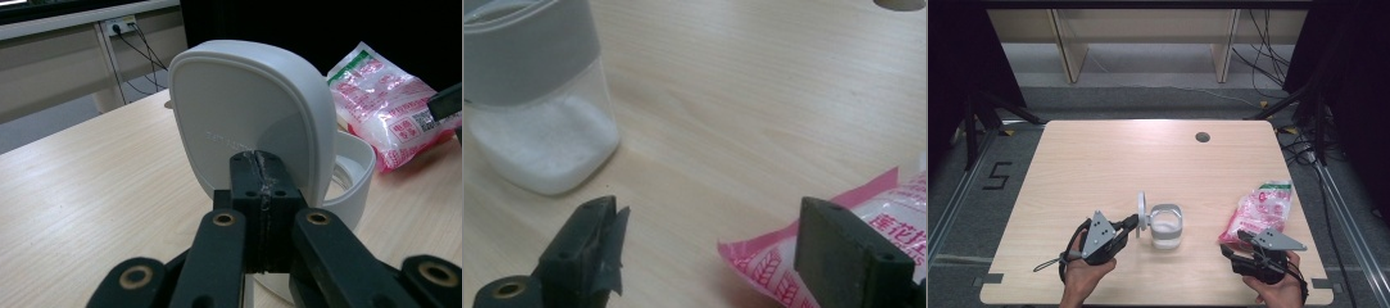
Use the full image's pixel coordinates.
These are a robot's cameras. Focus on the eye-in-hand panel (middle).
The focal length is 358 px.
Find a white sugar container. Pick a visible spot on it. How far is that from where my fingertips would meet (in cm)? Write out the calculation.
Where the fingertips would meet: pixel (703, 217), depth ≈ 11.2 cm
White sugar container: pixel (531, 98), depth ≈ 16.3 cm
Forward = object depth − fingertip depth = 16.3 − 11.2 = 5.1 cm
Right of the fingertips ≈ -7.5 cm
Down from the fingertips ≈ -5.1 cm
Total distance = √(forward² + right² + down²) = √(5.1² + (-7.5)² + (-5.1)²) = 10.4 cm
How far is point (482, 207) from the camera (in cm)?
21.9
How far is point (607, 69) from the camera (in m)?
0.321
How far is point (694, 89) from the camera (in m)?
0.289
